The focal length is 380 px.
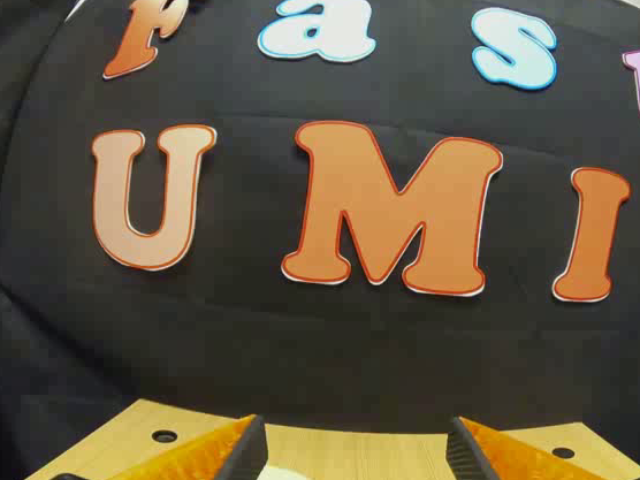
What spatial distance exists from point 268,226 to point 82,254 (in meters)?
0.447

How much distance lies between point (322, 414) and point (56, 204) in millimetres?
793

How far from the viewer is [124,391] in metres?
0.710

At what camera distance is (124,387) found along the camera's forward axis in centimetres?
70.9

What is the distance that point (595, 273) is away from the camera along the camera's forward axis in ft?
1.781

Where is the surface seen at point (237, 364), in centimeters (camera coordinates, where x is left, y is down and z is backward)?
(16.8, 27.5, -67.8)

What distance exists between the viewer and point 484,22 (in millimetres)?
557

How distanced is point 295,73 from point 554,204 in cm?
54.1

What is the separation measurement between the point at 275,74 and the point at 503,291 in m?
0.610

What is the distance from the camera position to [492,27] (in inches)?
21.88

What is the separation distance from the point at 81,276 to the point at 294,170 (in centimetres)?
54.7

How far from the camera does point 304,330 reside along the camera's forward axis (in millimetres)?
654

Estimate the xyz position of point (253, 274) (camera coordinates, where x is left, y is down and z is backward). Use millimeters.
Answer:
(120, 69, -652)

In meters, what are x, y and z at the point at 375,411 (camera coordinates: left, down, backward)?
(-0.105, 0.390, -0.658)

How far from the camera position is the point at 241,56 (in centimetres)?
61.3

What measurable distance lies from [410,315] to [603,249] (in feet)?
1.307

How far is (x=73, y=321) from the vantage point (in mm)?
712

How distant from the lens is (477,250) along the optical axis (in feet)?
1.953
